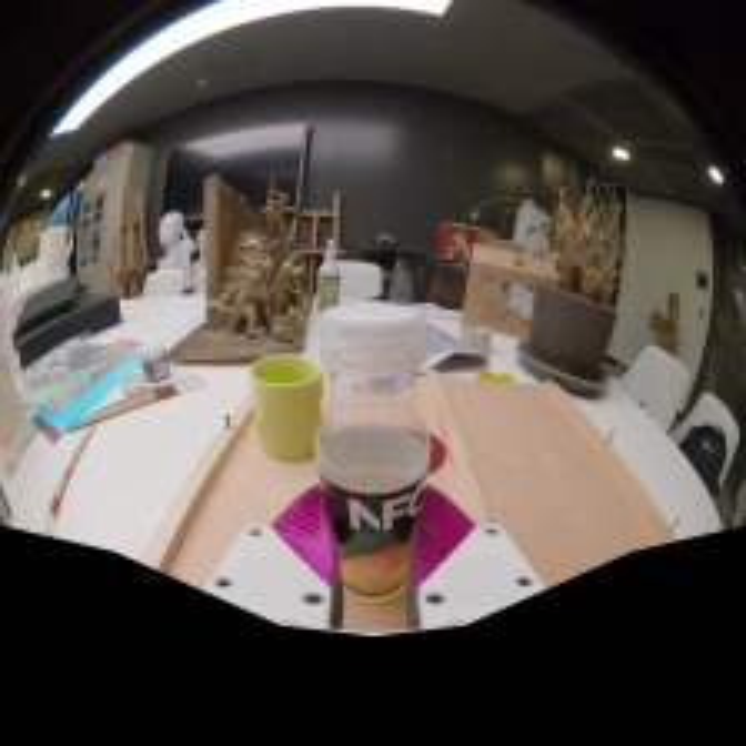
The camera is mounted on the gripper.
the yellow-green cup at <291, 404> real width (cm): 7
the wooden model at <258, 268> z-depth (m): 0.53
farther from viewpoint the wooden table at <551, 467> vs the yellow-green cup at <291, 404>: wooden table
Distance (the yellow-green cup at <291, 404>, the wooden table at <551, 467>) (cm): 33
